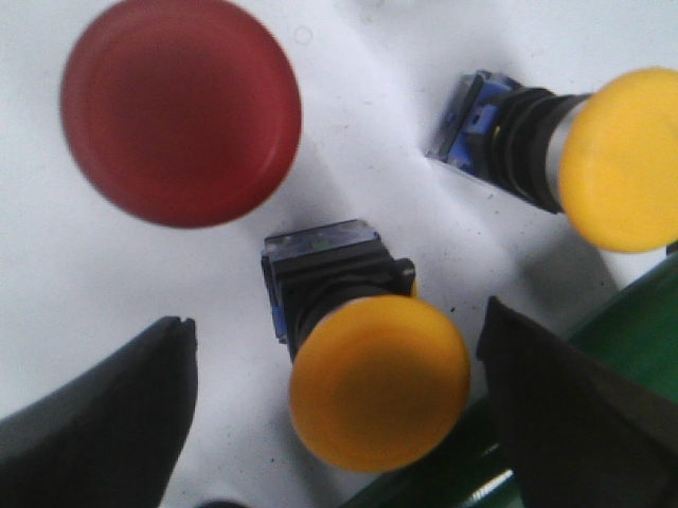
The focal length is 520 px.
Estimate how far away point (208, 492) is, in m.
0.189
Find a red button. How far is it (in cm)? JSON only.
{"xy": [182, 105], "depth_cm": 8.4}
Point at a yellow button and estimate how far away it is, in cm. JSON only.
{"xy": [379, 381], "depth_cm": 10.5}
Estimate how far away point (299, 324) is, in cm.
13.4
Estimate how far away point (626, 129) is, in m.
0.106
